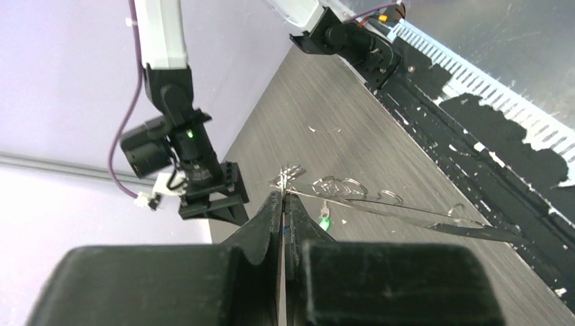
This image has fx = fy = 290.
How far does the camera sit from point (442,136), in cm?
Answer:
42.6 centimetres.
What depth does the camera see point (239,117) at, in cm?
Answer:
About 96.7 centimetres from the camera.
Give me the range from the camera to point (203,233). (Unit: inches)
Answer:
The camera is 40.6 inches from point (203,233).
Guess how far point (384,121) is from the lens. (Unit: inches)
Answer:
Approximately 20.2 inches.
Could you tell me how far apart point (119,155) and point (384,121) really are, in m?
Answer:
My estimate is 0.830 metres.
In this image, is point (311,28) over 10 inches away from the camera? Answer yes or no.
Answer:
yes
